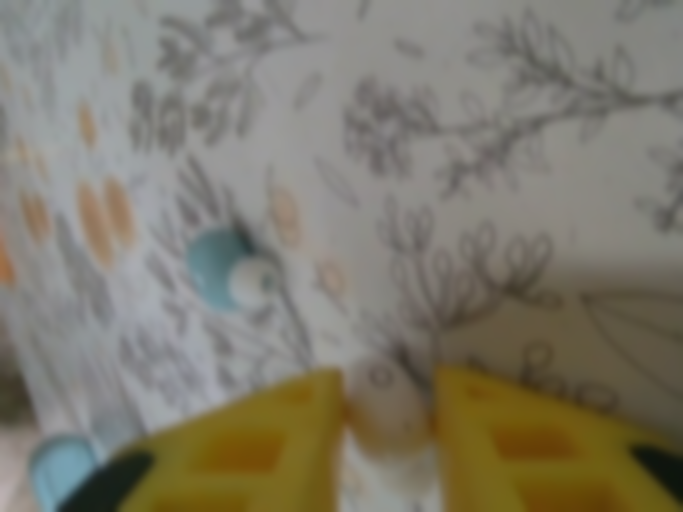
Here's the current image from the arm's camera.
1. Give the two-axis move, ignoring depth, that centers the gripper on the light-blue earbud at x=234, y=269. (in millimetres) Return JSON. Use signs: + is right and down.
{"right_mm": -36, "down_mm": -3}
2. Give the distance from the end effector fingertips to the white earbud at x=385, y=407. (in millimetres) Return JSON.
{"answer_mm": 3}
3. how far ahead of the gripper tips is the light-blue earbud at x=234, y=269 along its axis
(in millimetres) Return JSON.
{"answer_mm": 35}
